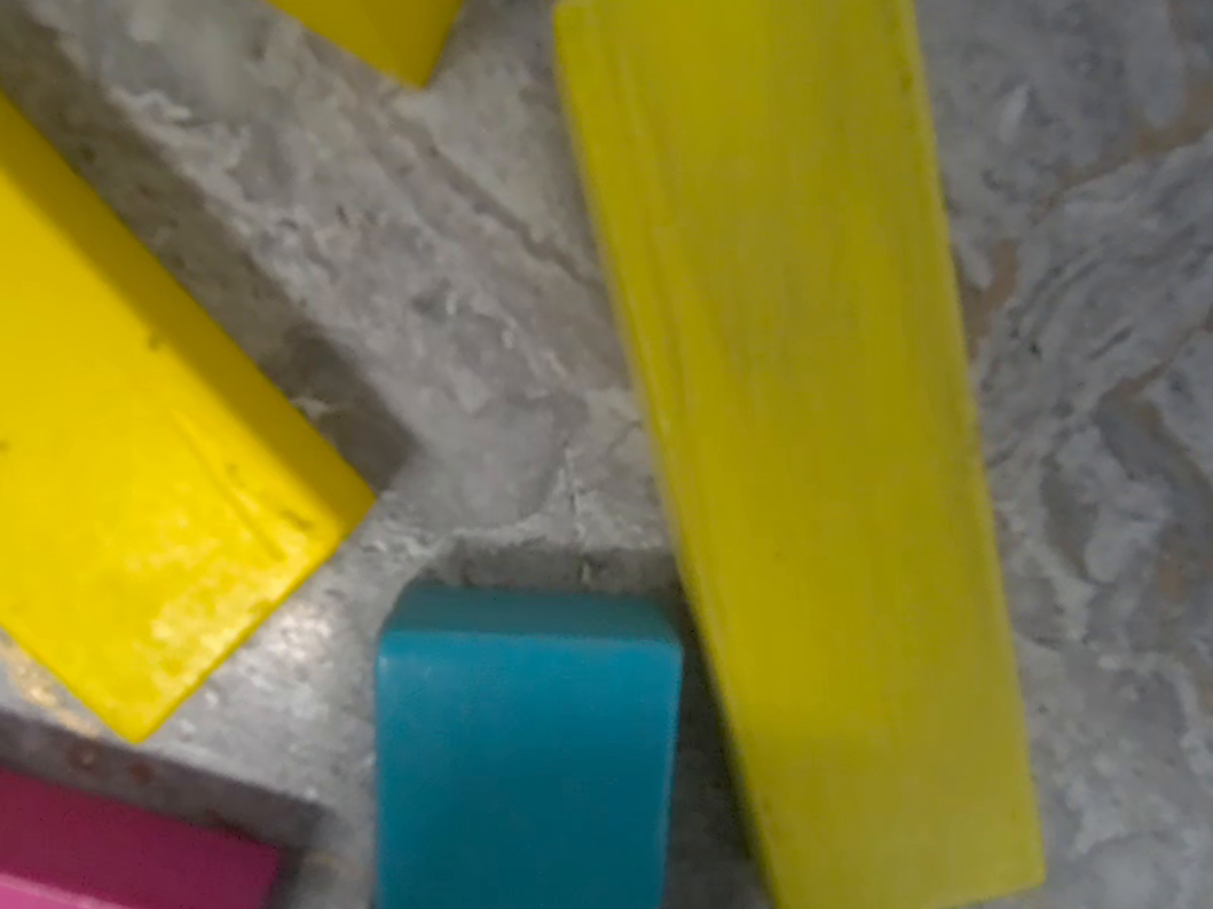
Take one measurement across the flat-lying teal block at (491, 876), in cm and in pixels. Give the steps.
Physical size: about 2.9 cm
Edge pixels: (378, 870), (662, 887)
Size in the image = sqrt((662 - 378)^2 + (887 - 870)^2) = 285 px
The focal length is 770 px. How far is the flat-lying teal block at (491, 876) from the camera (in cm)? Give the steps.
Distance from the camera = focal length * physical size / size in the image = 770 * 2.9 / 285 = 7.8 cm
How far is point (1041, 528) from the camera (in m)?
0.089
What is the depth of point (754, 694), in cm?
7.8
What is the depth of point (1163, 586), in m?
0.091
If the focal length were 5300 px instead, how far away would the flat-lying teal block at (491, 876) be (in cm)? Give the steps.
Distance from the camera = focal length * physical size / size in the image = 5300 * 2.9 / 285 = 53.9 cm
